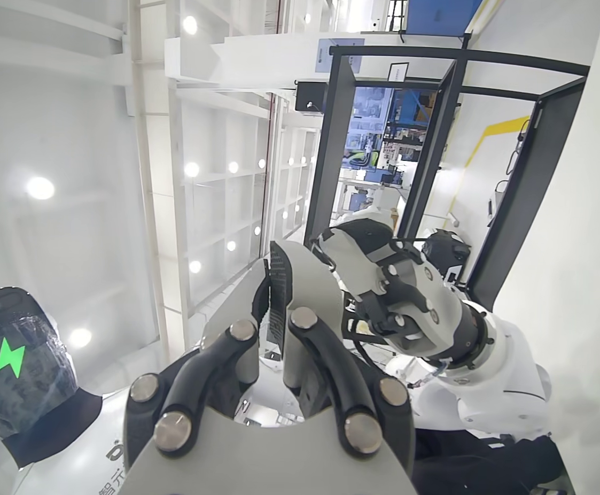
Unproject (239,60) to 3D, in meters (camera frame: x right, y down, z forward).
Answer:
(-0.800, -2.474, 3.229)

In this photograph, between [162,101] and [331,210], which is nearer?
[331,210]

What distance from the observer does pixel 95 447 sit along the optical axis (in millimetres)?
275

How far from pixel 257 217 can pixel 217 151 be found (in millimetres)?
1556

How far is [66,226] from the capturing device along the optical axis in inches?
89.13

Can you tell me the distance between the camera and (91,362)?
2699 mm

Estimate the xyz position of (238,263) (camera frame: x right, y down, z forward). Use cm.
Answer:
(-114.3, 31.8, 466.0)

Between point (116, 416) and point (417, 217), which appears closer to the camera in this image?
point (116, 416)

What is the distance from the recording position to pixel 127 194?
2785 millimetres

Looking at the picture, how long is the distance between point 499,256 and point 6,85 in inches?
133.57

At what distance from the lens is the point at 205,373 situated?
0.069 m

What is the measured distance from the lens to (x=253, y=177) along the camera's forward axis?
14.991 ft

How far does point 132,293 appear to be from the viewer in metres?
3.055

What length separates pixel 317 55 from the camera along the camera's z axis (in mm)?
3128

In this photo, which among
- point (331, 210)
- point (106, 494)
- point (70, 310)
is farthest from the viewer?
point (70, 310)

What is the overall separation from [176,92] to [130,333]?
3.026 metres

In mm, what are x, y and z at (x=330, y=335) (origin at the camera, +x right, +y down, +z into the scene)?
(9, 28, 82)

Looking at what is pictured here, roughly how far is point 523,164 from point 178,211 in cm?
304.1

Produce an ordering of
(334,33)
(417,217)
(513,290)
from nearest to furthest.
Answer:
(513,290) → (417,217) → (334,33)

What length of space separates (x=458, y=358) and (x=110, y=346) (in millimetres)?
3768

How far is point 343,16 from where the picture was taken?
433.7 centimetres

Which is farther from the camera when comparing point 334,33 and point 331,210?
point 334,33

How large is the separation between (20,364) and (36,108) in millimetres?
2805
